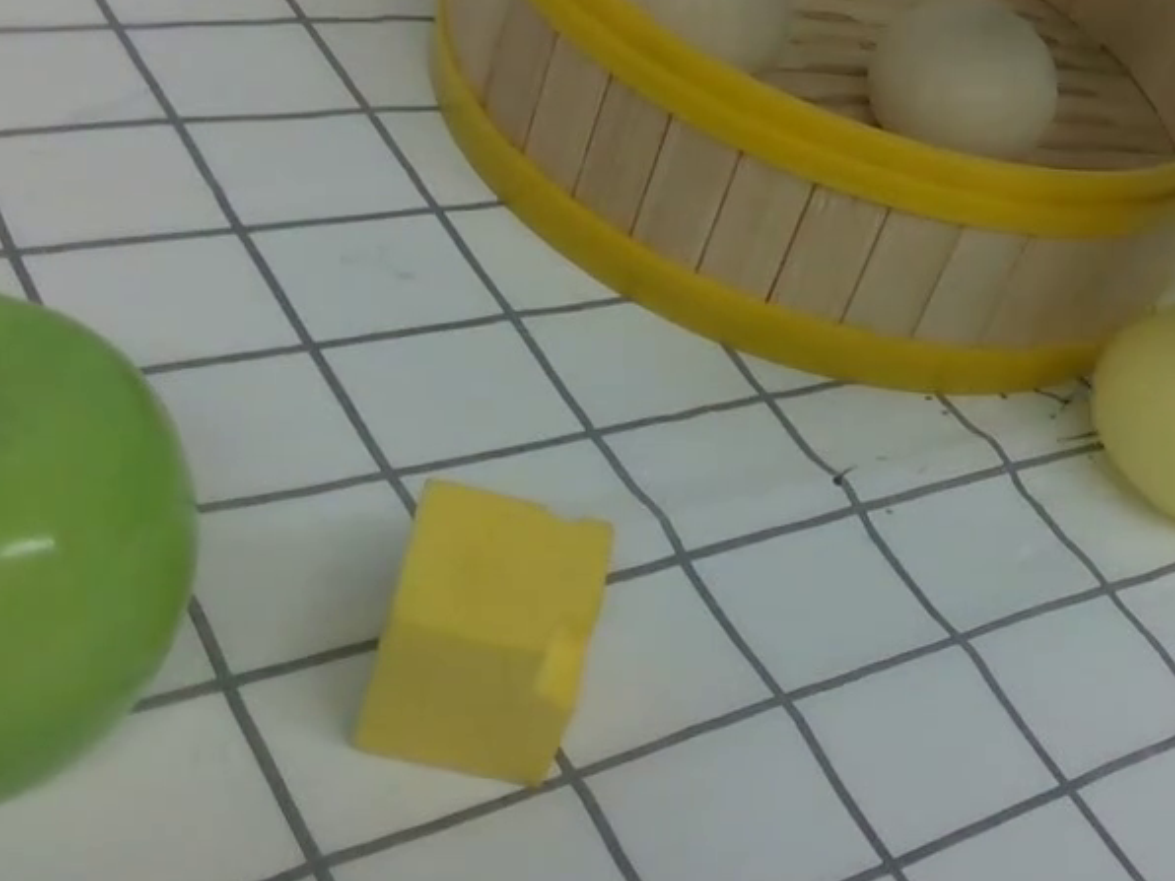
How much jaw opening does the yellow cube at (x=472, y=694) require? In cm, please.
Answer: around 3 centimetres
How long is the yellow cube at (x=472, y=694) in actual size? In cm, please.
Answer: around 5 centimetres
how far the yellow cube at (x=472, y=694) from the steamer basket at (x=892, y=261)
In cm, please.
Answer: around 15 centimetres
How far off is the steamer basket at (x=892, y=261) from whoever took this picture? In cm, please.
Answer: around 41 centimetres
